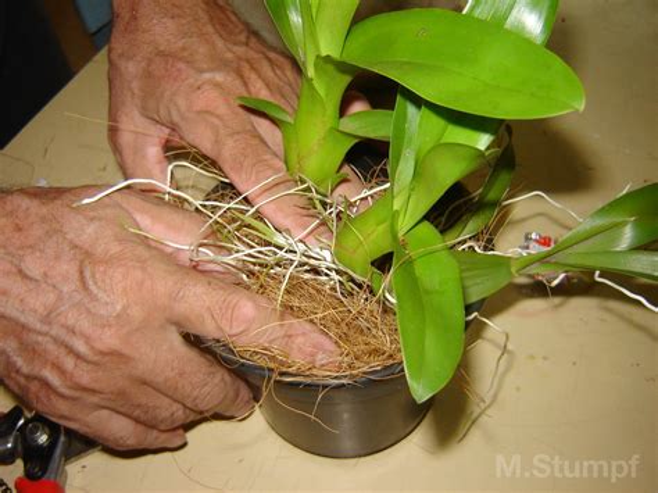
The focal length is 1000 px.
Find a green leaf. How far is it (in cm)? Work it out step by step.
Location: (464, 64)
Endpoints: (350, 31), (583, 97)
Size in the image = √((583 − 350)² + (97 − 31)²) = 242 px
Actual size ≈ 9.9 cm
Depth = focal length × actual size ÷ size in the image = 1000 × 9.9 ÷ 242 = 40.9 cm
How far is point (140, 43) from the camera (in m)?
0.61
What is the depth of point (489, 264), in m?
0.46
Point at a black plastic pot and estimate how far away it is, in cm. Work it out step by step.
Location: (340, 400)
Endpoints: (301, 447), (465, 189)
Size in the image = √((465 − 301)² + (447 − 189)²) = 306 px
Actual size ≈ 16.4 cm
Depth = focal length × actual size ÷ size in the image = 1000 × 16.4 ÷ 306 = 53.6 cm
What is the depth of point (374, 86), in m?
0.69
